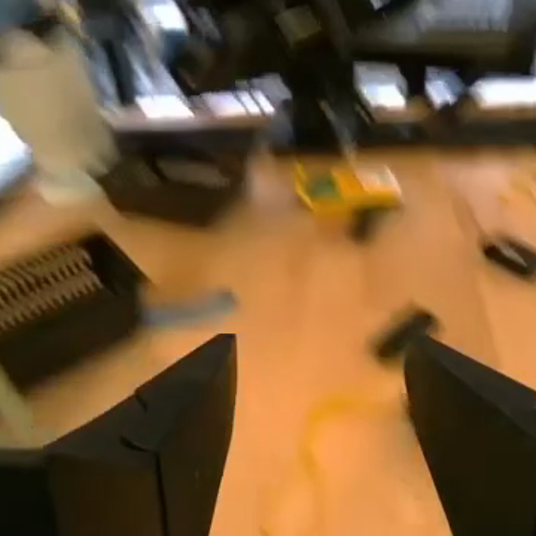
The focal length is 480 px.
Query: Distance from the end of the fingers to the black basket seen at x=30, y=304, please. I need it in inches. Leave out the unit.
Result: 14.3
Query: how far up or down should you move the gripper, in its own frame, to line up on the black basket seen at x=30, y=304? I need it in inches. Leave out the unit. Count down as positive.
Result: 4.2
